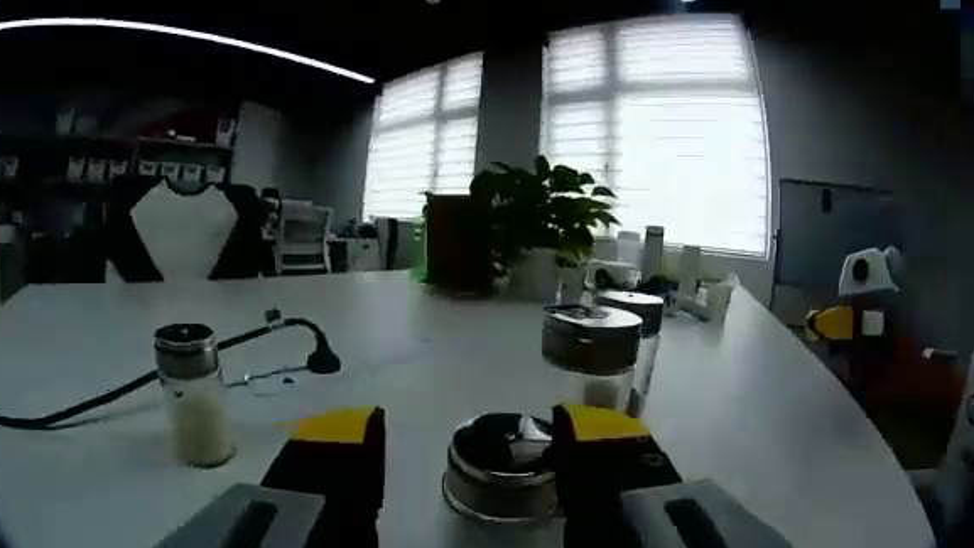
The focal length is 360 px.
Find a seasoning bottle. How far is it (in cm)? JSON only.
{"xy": [589, 341], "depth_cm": 16.2}
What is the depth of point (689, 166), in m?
2.030
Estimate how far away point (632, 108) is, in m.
2.270
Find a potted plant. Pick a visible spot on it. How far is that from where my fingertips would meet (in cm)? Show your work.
Where the fingertips would meet: pixel (464, 388), depth ≈ 12.4 cm
Potted plant: pixel (546, 209), depth ≈ 88.4 cm
Forward = object depth - fingertip depth = 88.4 - 12.4 = 76.0 cm
Right of the fingertips ≈ 19.1 cm
Down from the fingertips ≈ -15.7 cm
Distance = √(forward² + right² + down²) = √(76.0² + 19.1² + (-15.7)²) = 79.9 cm
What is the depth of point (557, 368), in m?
0.169
